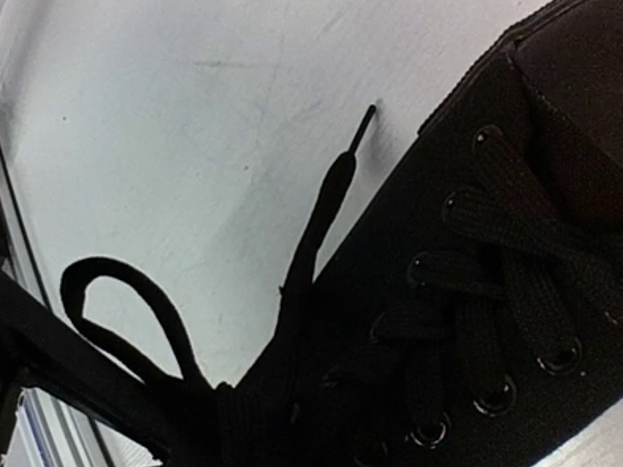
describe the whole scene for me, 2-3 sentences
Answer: A black lace-up shoe lies on a pale, lightly scuffed surface, seen from close up. Its laces run through metal-rimmed eyelets, with a loop and a loose end sticking out over the surface. A dark part, probably the gripper, comes in at the lower left.
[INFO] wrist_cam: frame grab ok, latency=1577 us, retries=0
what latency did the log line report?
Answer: 1577 us
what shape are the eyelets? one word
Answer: Round
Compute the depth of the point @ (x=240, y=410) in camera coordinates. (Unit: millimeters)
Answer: 128 mm
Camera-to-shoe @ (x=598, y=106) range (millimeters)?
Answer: 102 mm
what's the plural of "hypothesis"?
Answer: The plural of "hypothesis" is "hypotheses".
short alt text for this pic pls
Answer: Black lace-up shoe on a pale surface
